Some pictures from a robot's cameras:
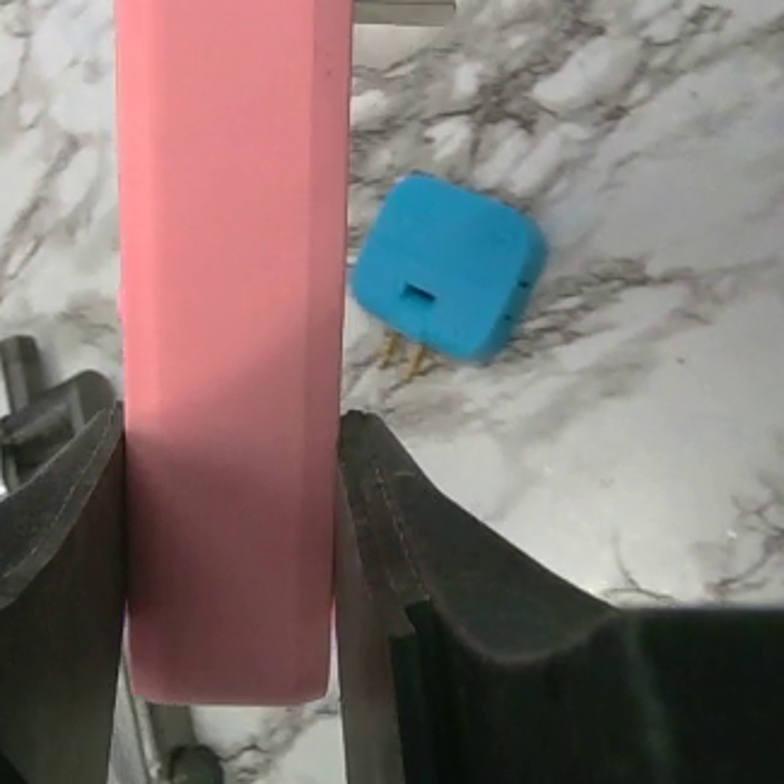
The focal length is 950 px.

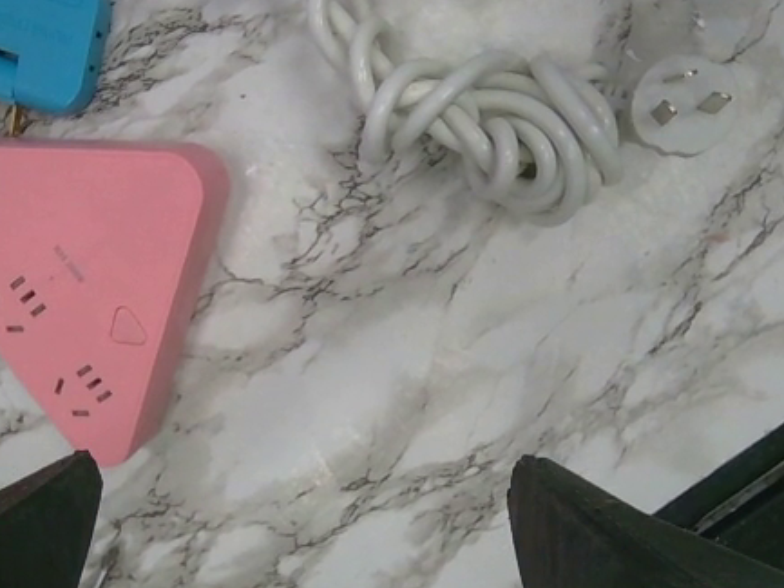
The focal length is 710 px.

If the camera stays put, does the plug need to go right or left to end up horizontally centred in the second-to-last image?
right
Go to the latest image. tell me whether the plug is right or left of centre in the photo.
right
